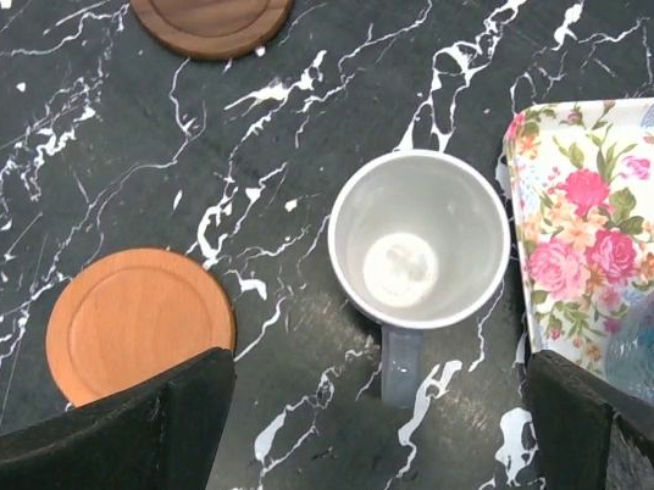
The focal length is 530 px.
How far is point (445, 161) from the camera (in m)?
0.201
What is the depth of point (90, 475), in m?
0.082
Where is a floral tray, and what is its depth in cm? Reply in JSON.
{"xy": [618, 163], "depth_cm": 30.1}
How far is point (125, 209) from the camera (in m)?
0.275
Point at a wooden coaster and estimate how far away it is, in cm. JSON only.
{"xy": [143, 313], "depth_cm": 26.4}
